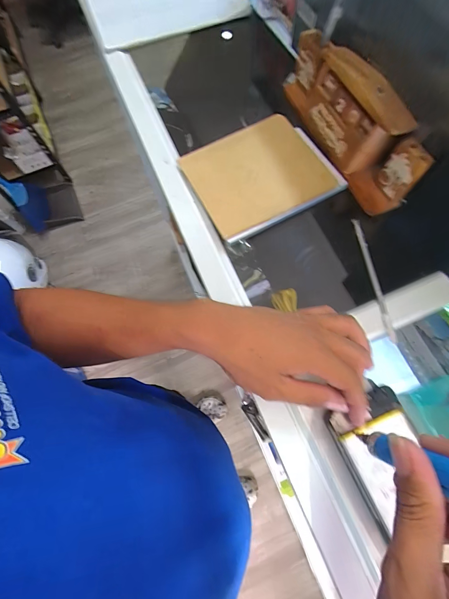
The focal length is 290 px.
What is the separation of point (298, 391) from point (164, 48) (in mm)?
744

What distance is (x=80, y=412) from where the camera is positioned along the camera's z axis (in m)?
0.20

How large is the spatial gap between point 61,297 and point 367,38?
451mm

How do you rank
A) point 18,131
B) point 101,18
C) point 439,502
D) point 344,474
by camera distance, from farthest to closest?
point 18,131 → point 101,18 → point 344,474 → point 439,502

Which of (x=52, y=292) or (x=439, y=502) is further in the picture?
(x=52, y=292)

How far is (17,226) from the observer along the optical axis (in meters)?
1.44

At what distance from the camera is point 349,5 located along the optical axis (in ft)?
0.94

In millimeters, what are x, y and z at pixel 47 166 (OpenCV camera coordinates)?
(-881, -665, 1446)

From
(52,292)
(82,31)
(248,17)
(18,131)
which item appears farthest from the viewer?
(82,31)

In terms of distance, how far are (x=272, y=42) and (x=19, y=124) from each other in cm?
136.9

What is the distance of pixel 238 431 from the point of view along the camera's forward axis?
4.124 ft

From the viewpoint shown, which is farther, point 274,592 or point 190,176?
point 274,592

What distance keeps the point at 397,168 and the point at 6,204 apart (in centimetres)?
162.2

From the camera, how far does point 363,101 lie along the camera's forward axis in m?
0.29

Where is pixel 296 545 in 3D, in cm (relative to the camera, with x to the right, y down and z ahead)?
(27.4, 93.3, 109.9)

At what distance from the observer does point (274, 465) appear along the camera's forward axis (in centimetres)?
90.8

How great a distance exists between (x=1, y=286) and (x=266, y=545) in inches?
51.17

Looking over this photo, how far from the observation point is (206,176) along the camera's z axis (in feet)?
1.21

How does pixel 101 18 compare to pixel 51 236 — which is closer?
pixel 101 18

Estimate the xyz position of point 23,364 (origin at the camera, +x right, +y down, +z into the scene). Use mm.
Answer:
(-138, 45, 199)

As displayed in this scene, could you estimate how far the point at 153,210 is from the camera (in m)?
1.64

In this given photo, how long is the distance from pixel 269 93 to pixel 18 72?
1.45 m

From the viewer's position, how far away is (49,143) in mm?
1455
